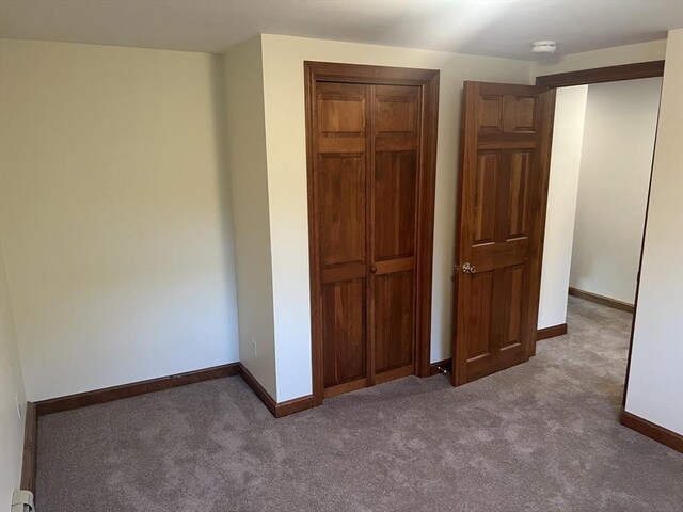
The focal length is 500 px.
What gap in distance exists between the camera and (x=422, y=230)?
351 cm

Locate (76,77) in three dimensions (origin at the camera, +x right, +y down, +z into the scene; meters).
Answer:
(-1.60, -1.08, 3.00)

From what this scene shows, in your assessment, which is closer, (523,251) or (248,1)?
(248,1)

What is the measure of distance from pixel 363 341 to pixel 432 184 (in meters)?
1.20

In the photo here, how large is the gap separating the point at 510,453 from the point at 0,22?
3471 mm

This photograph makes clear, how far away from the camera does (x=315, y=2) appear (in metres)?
2.10

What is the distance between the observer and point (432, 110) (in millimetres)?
3330

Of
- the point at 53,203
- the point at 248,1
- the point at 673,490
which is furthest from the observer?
the point at 53,203

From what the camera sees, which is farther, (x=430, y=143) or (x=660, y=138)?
(x=430, y=143)

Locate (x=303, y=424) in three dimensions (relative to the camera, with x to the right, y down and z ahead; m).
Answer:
(-0.24, 1.05, 3.12)

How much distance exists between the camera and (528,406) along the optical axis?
3.30 m

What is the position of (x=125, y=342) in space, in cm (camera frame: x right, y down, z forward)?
(-149, 60, 344)

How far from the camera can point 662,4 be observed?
214 centimetres

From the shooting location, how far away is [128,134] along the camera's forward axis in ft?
10.5

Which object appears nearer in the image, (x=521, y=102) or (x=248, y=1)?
(x=248, y=1)

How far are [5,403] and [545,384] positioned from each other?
333cm

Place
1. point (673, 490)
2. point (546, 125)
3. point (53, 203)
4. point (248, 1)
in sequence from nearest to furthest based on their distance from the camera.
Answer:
point (248, 1) → point (673, 490) → point (53, 203) → point (546, 125)

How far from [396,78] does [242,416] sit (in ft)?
7.82

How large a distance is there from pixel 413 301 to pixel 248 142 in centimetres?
161

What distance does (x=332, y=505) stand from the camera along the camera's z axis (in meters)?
2.43

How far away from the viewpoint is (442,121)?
340cm

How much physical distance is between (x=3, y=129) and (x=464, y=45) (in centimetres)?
279

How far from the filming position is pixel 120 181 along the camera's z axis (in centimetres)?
323
